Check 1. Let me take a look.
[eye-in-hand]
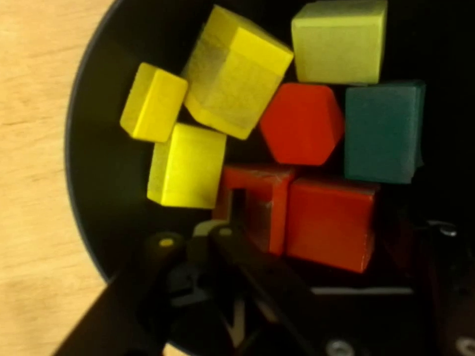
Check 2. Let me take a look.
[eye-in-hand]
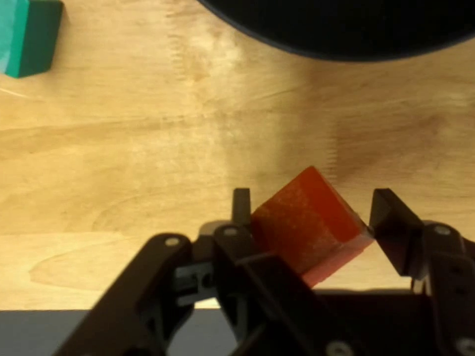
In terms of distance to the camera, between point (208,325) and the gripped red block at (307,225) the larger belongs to point (208,325).
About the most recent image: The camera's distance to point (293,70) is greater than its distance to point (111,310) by 10.5 cm.
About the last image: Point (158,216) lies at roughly 24.2 cm from the camera.
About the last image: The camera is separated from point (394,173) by 20.7 cm.
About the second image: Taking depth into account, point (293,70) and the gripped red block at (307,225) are 9.3 cm apart.
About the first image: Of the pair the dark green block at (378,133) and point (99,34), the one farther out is the dark green block at (378,133).
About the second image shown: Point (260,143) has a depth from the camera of 21.1 cm.
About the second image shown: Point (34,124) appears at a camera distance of 22.5 cm.
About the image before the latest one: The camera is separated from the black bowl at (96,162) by 13.9 cm.
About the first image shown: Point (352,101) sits 15.5 cm from the camera.
